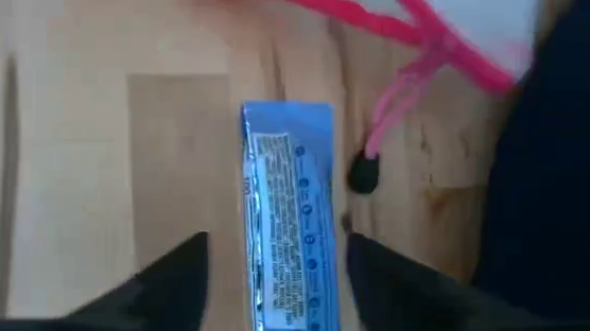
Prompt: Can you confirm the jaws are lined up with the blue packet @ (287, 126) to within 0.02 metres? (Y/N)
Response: N.

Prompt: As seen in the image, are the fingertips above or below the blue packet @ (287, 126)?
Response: Below.

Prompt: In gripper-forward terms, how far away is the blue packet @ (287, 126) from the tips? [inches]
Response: 1.5

